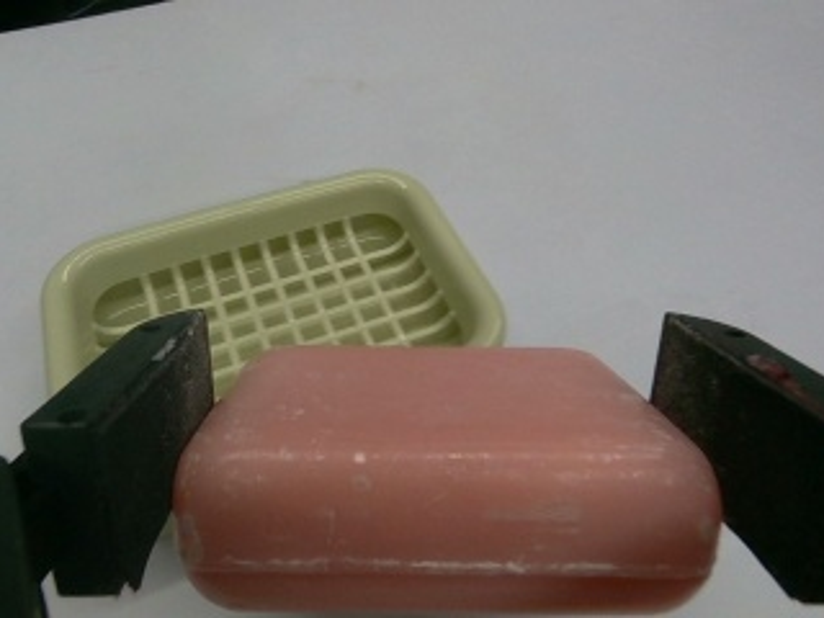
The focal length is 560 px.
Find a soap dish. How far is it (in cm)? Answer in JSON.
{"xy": [281, 276], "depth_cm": 18.7}
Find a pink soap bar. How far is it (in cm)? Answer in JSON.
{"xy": [449, 475], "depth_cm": 6.8}
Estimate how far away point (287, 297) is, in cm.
17.9
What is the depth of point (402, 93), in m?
0.27
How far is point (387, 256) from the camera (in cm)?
18.9
